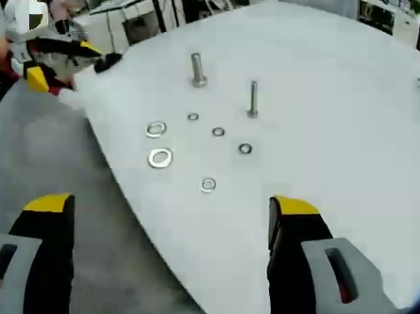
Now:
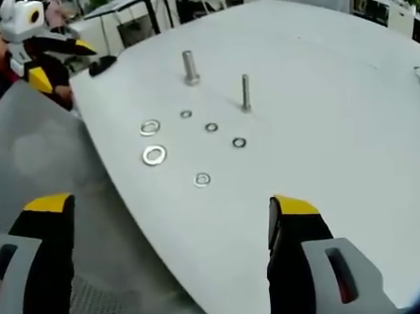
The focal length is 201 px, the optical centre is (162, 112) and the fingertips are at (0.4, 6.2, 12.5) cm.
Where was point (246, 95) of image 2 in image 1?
[254, 101]
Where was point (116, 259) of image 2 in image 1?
[117, 258]
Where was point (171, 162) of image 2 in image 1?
[177, 166]
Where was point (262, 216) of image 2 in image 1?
[263, 219]
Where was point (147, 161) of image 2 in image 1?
[153, 164]
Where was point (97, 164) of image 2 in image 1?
[102, 163]
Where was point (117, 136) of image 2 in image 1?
[122, 136]
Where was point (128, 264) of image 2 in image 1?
[129, 263]
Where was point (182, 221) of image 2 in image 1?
[186, 227]
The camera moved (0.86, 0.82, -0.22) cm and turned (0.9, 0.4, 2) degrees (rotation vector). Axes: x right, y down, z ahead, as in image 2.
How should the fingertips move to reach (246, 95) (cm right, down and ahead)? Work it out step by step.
In image 1: (254, 101)
Lens distortion: small
With the camera's turn undone = (254, 101) rotated by (-0.9, -0.4, -2) degrees = (252, 101)
Shift in x = 252 - 246 = 6 px, too small to triangulate
Depth by eye ~ 28.0 cm
Right of the camera ~ 12.5 cm
Down from the camera ~ -2.4 cm
Offset = (right, down, depth) - fingertips = (12.5, -2.4, 28.0) - (0.4, 6.2, 12.5) = (12.1, -8.6, 15.5) cm
Between the fingers? no
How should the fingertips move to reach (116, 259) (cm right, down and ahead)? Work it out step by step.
In image 1: (117, 258)
Lens distortion: too large to triangulate
Depth by eye ~ 15.5 cm
Right of the camera ~ -4.6 cm
Down from the camera ~ 14.6 cm
Offset = (right, down, depth) - fingertips = (-4.6, 14.6, 15.5) - (0.4, 6.2, 12.5) = (-5.0, 8.4, 3.0) cm
Between the fingers? no
